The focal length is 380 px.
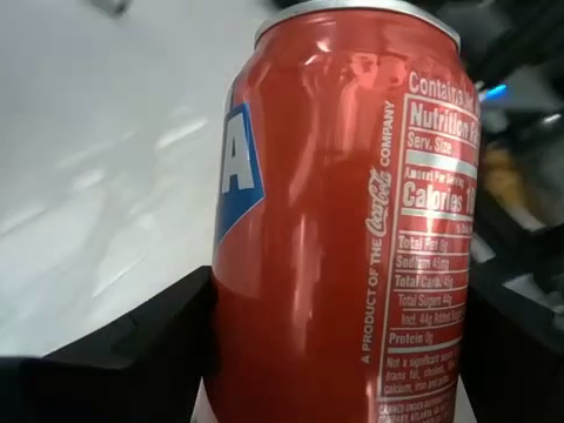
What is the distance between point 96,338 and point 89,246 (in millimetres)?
165

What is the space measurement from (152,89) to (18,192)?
0.446 feet

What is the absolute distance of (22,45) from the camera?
25.9cm

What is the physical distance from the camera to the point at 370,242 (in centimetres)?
7.3

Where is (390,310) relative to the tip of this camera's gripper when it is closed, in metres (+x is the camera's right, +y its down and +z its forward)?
(0.010, -0.001, -0.036)

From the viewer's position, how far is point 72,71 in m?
0.270

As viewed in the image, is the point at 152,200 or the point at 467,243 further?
the point at 152,200

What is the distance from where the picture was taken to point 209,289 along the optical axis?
0.091 m

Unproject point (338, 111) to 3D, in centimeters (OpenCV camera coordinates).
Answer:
(1.1, -2.0, 7.5)

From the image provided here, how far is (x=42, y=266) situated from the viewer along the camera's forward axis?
7.58 inches

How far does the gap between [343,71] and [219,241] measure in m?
0.046

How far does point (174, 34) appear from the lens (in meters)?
0.357

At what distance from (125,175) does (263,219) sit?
0.645 ft

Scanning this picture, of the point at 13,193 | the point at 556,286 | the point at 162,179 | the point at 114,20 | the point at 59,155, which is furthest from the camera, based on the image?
the point at 556,286

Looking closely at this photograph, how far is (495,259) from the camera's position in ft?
1.665

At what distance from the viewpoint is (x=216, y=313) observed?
0.085m

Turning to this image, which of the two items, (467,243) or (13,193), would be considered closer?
(467,243)

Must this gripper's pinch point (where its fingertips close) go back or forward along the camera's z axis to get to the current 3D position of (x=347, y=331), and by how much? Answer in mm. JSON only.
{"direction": "back", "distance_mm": 37}

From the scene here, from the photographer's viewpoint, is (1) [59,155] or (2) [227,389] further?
(1) [59,155]

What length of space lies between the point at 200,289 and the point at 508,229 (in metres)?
0.522

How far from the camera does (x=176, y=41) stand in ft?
1.157

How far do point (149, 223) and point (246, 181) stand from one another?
0.173 metres

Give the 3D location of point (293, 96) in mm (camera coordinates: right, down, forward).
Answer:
(2, -24, 78)

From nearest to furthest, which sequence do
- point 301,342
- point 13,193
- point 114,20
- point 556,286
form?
1. point 301,342
2. point 13,193
3. point 114,20
4. point 556,286

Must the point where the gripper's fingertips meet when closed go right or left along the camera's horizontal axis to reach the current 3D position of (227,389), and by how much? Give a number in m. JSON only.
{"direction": "left", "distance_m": 0.022}

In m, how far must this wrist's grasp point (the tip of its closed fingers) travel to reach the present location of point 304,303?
0.036

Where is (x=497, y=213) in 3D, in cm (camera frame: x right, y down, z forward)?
(29.3, 0.2, 51.2)
